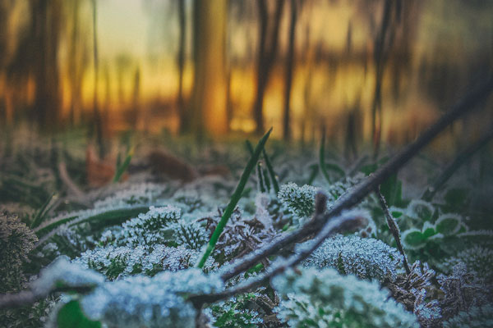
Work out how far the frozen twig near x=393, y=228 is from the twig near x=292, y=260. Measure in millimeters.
63
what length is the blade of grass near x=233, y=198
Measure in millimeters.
66
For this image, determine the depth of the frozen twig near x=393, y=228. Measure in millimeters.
242
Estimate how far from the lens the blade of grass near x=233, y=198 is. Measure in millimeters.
240
